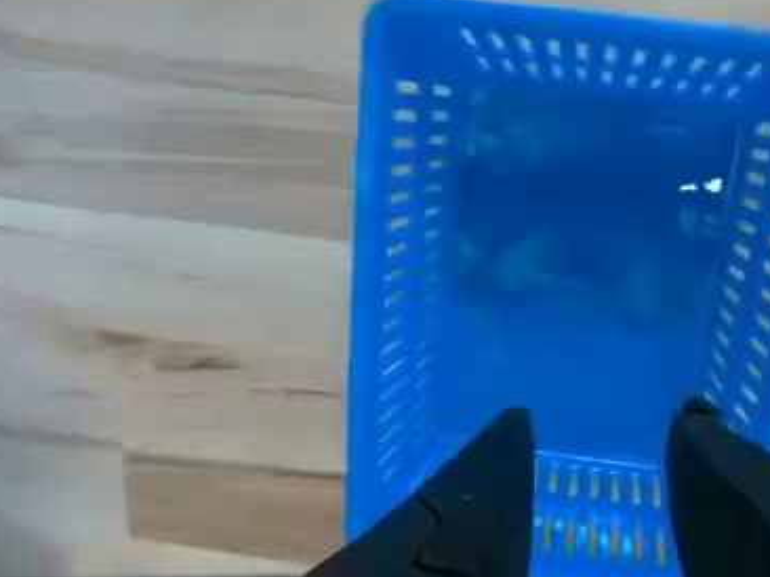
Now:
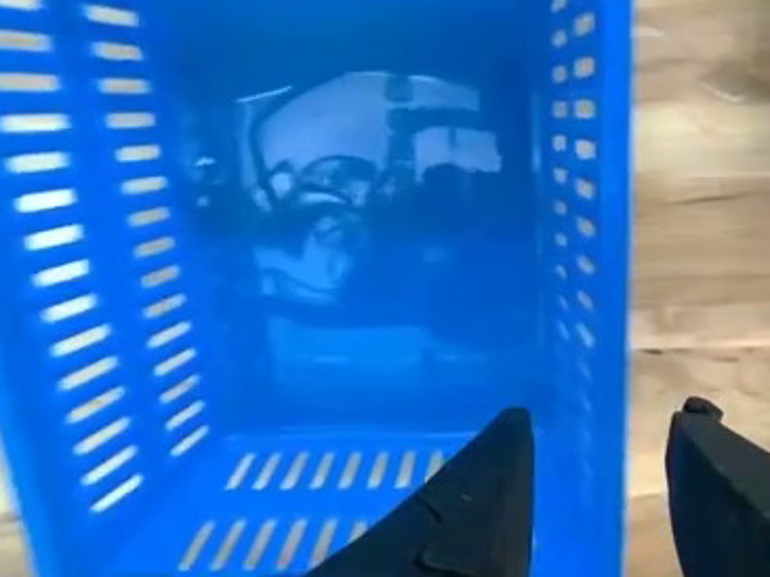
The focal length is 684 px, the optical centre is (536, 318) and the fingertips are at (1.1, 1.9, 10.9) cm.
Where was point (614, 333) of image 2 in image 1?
out of view
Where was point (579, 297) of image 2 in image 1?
[749, 369]
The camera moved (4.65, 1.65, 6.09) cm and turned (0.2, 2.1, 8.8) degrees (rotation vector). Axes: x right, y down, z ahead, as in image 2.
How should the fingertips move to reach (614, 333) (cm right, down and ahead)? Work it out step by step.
Match in image 1: out of view, so can't triangulate
Depth by eye ≈ 12.2 cm
Right of the camera = (x − centre x) × depth / focal length = (614 − 536) × 12.2 / 684 = 1.4 cm
Down from the camera = (y − centre y) × depth / focal length = (333 − 318) × 12.2 / 684 = 0.3 cm
Offset = (right, down, depth) − fingertips = (1.4, 0.3, 12.2) − (1.1, 1.9, 10.9) = (0.3, -1.6, 1.3) cm
Between the fingers? no
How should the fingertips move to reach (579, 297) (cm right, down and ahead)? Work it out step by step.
Match in image 1: (749, 369)
Lens distortion: small
Without the rotation = (749, 369) rotated by (-0.2, -2.1, -8.8) degrees = (727, 340)
Disparity in x = 727 − 579 = 148 px
Pixels from centre = 727 − 536 = 191 px
Depth = (focal length × move right − pixels from centre × move ahead) / disparity = (684 × 4.65 − 191 × 6.09) / 148 = (3180.6 − 1163.19) / 148 = 2017.41 / 148 = 13.6 cm
Right of the camera = (x − centre x) × depth / focal length = (579 − 536) × 13.6 / 684 = 0.9 cm
Down from the camera = (y − centre y) × depth / focal length = (297 − 318) × 13.6 / 684 = -0.4 cm
Offset = (right, down, depth) − fingertips = (0.9, -0.4, 13.6) − (1.1, 1.9, 10.9) = (-0.2, -2.3, 2.7) cm
Between the fingers? no
